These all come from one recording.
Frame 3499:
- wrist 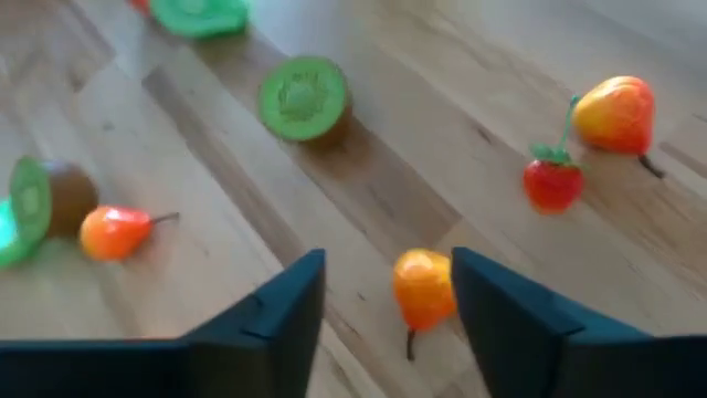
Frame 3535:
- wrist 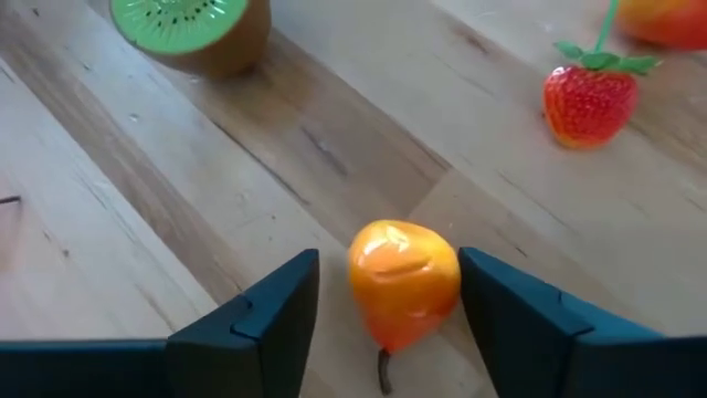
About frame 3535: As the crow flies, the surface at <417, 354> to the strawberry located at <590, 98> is 0.091 m.
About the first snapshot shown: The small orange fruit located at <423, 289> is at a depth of 0.153 m.
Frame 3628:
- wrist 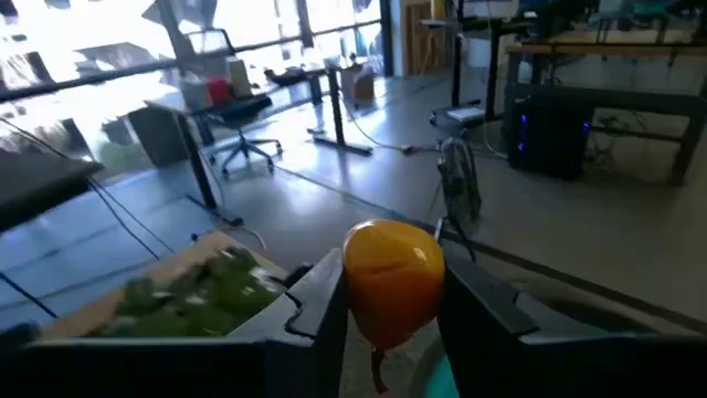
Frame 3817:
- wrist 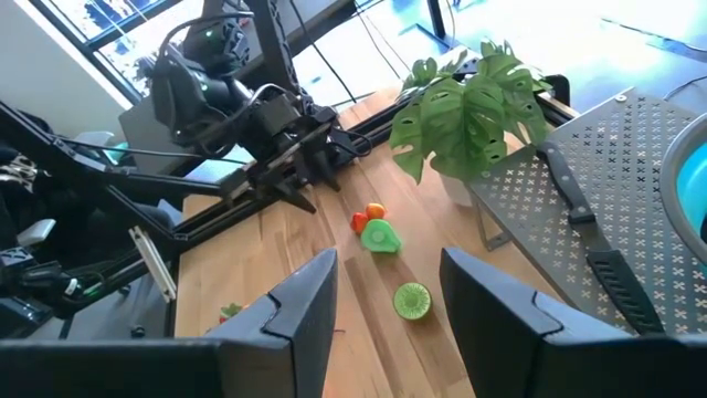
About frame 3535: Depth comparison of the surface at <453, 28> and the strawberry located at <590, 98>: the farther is the surface at <453, 28>.
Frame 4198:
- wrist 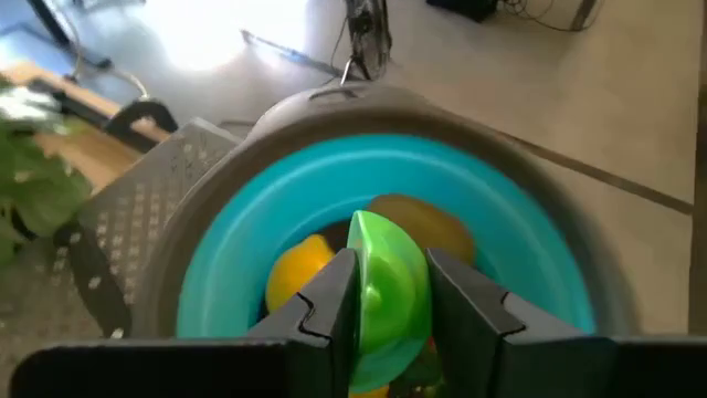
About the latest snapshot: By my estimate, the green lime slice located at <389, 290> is 0.087 m from the camera.
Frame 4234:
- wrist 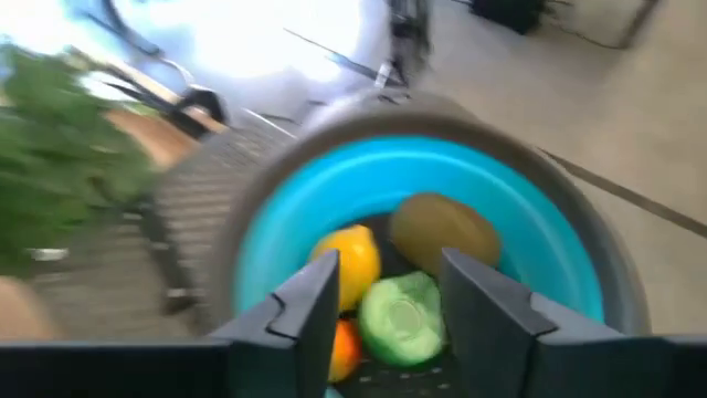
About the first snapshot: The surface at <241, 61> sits 0.242 m from the camera.
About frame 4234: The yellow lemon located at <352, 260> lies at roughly 0.210 m from the camera.
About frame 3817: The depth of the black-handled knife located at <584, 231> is 0.308 m.
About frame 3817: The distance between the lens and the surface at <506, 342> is 0.068 m.
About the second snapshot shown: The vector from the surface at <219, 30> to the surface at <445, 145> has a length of 0.080 m.
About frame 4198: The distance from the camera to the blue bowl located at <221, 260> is 0.179 m.
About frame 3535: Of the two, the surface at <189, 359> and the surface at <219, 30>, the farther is the surface at <219, 30>.
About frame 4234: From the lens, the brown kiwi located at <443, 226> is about 0.216 m away.
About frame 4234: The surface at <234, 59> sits 2.074 m from the camera.
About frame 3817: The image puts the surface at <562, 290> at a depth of 0.288 m.
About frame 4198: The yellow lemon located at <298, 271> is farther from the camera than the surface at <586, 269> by 0.030 m.
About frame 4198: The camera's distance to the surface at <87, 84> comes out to 1.857 m.
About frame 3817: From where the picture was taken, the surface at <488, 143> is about 0.365 m away.
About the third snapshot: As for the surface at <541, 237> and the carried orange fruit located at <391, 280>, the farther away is the surface at <541, 237>.
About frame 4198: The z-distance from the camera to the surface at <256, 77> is 1.946 m.
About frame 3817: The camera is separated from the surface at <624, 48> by 1.855 m.
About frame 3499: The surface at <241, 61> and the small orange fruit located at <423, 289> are 0.193 m apart.
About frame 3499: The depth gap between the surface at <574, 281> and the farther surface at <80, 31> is 0.126 m.
